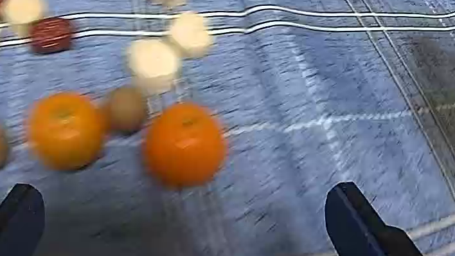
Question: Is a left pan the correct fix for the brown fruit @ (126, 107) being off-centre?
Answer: yes

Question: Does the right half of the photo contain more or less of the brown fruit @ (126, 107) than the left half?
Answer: less

